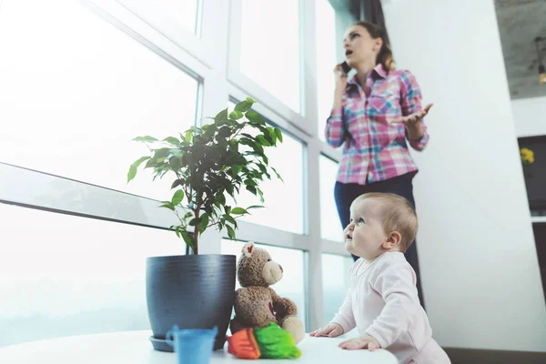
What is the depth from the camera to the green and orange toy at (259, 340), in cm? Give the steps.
Opposite edges: (227, 350), (301, 351)
Physical size across the view ≈ 12.3 cm
Apparent size = √((301 − 227)² + (351 − 350)²) = 74 px
Focal length ≈ 370 px
Depth = focal length × physical size / apparent size = 370 × 12.3 / 74 = 61.5 cm
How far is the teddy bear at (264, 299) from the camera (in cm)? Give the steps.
Opposite edges: (246, 243), (297, 343)
Physical size across the view ≈ 23.0 cm
Apparent size = √((297 − 246)² + (343 − 243)²) = 112 px
Depth = focal length × physical size / apparent size = 370 × 23.0 / 112 = 76.0 cm
